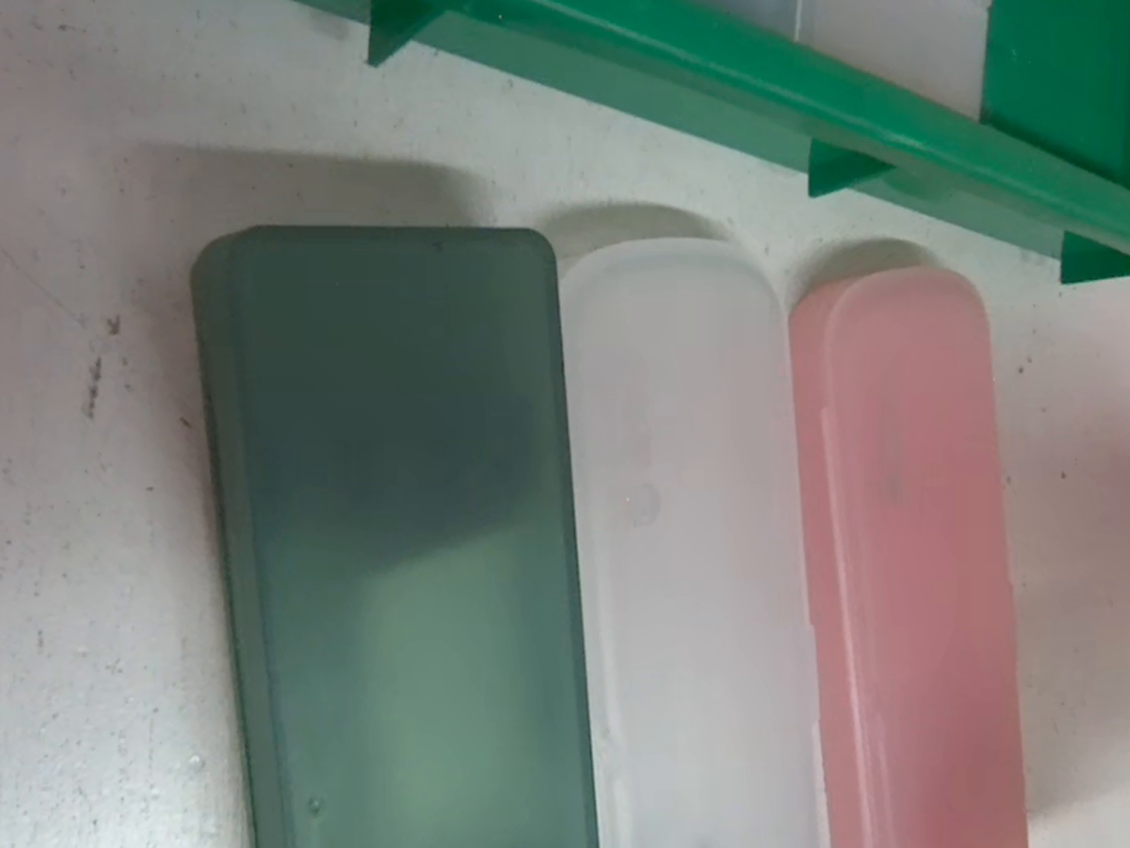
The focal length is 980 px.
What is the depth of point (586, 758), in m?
0.211
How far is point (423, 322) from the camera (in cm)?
18.7
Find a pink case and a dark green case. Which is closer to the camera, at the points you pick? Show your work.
Pink case: at (890, 338), depth ≈ 27.7 cm
Dark green case: at (385, 344), depth ≈ 18.3 cm
Compare the depths: 18.3 < 27.7
Closer: dark green case
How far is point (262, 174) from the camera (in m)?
0.191
